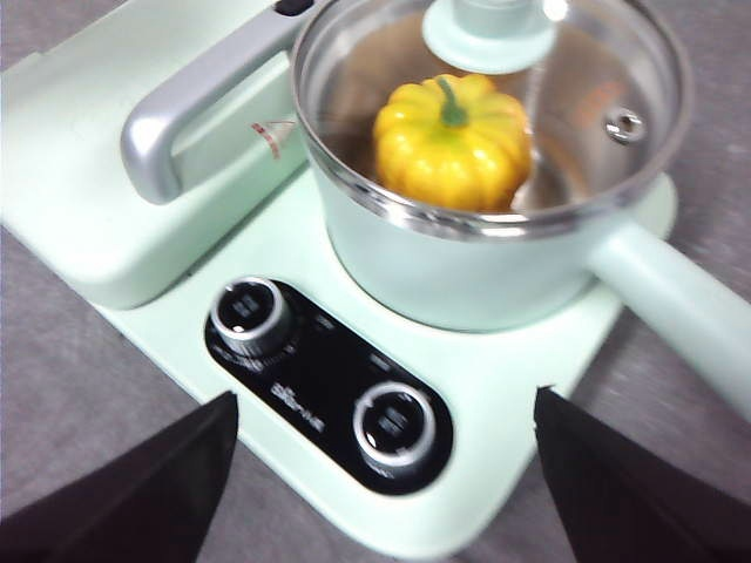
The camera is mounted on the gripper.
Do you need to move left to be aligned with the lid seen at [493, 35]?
no

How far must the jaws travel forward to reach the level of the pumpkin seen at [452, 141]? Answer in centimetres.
15.3 centimetres

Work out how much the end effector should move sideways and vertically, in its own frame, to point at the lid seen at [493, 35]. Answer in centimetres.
right by 3.9 centimetres, then up by 8.5 centimetres

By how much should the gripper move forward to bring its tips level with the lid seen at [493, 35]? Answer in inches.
4.2 inches

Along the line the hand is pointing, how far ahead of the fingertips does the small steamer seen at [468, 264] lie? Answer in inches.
3.3 inches

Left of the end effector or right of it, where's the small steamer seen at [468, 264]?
right

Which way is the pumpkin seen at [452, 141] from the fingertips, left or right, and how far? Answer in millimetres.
right by 31 millimetres

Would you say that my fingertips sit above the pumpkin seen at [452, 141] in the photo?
no

